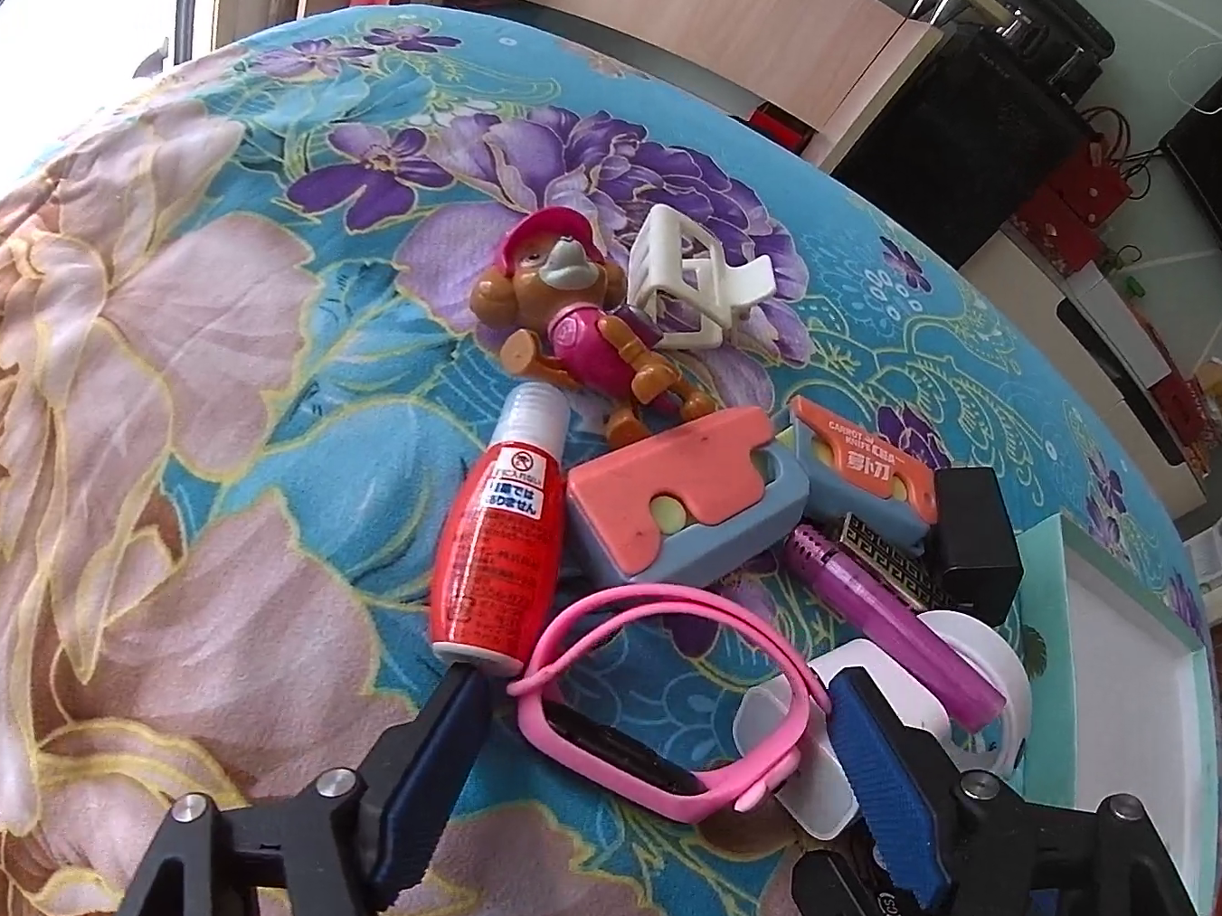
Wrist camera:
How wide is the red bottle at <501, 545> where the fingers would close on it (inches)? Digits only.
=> 1.1
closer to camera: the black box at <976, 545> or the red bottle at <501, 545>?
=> red bottle
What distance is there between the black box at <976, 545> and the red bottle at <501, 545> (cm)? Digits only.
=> 15.4
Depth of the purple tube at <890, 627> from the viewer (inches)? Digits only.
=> 5.6
